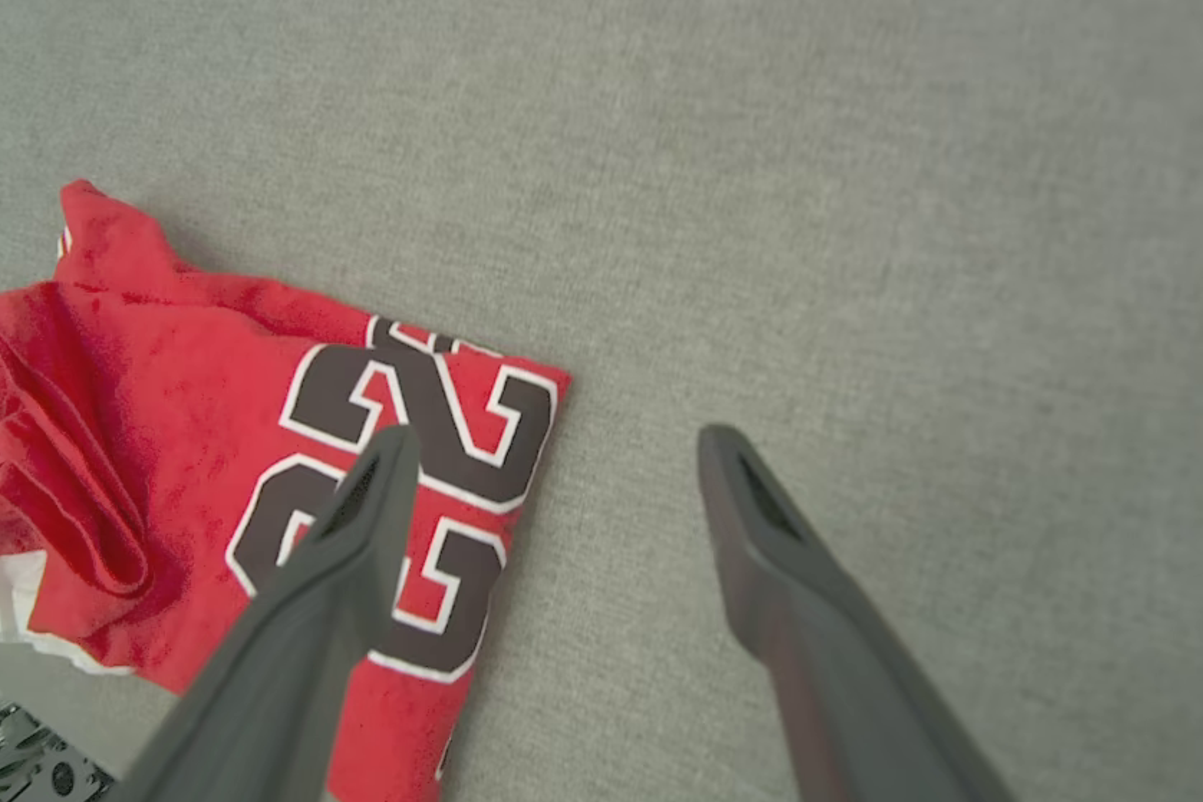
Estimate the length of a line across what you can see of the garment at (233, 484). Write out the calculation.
Actual span ≈ 13.4 cm
Edge pixels: (156, 682), (310, 292)
Apparent span = sqrt((310 - 156)^2 + (682 - 292)^2) = 419 px
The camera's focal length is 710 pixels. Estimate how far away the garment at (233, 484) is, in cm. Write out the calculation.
Distance from the camera = focal length * actual span / apparent span = 710 * 13.4 / 419 = 22.7 cm
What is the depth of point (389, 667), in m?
0.193
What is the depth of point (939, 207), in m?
0.193
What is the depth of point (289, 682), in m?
0.069
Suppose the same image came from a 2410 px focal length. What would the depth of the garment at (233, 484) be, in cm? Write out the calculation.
Distance from the camera = focal length * actual span / apparent span = 2410 * 13.4 / 419 = 77.1 cm
